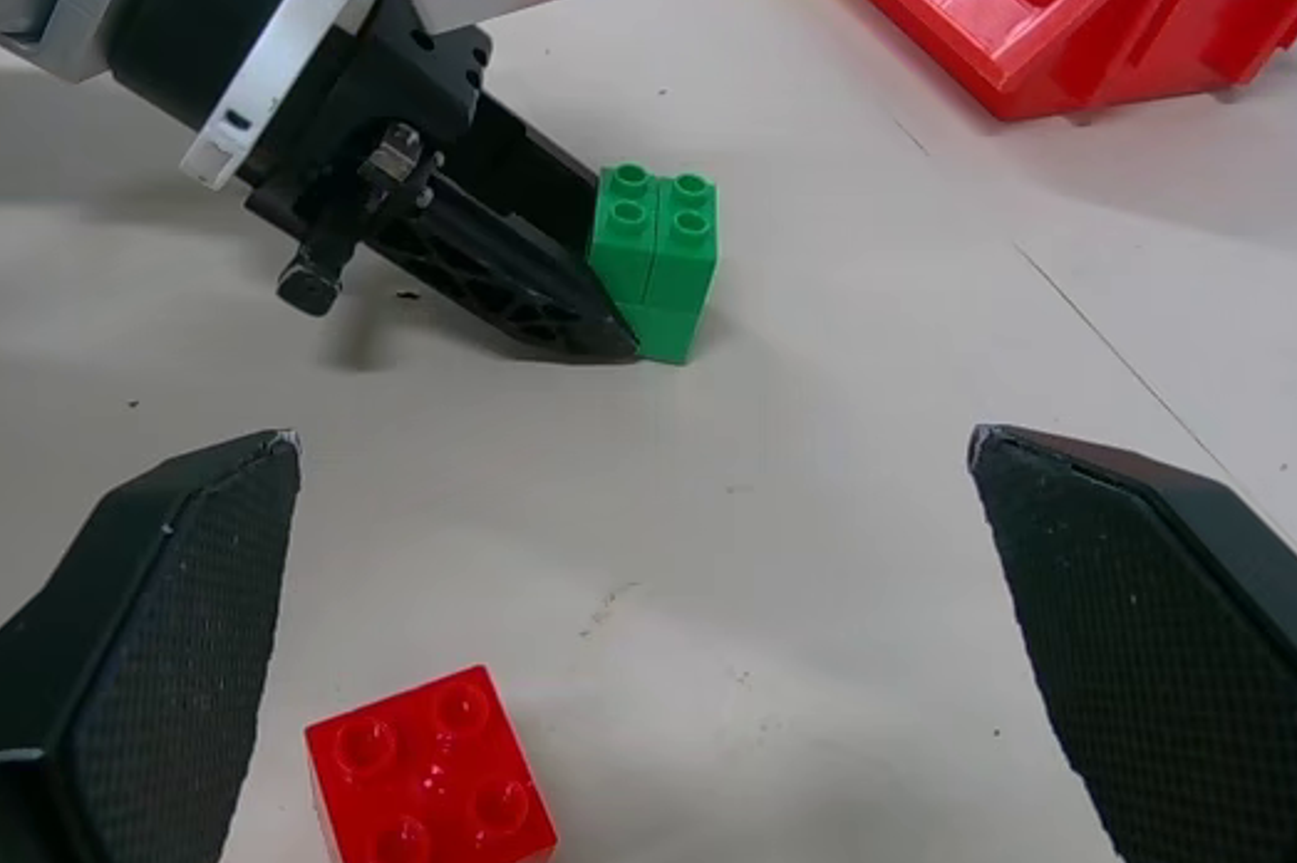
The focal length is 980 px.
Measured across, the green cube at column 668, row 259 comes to 2.9 cm.
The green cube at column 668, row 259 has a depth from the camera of 22.7 cm.
